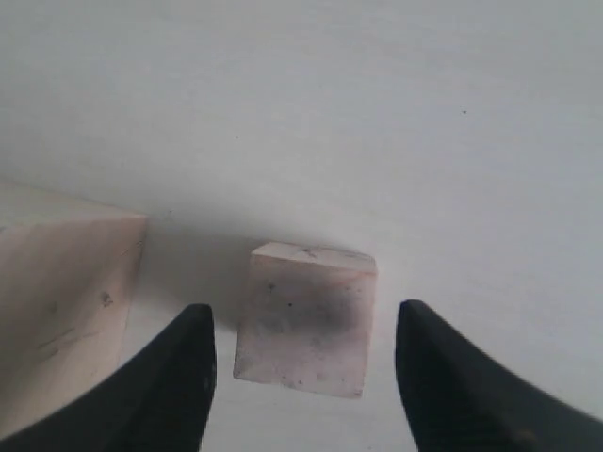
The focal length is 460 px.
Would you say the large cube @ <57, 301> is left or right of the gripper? left
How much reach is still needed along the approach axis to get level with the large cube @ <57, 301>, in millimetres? 27 millimetres
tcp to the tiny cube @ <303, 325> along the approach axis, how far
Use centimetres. 2.0 centimetres
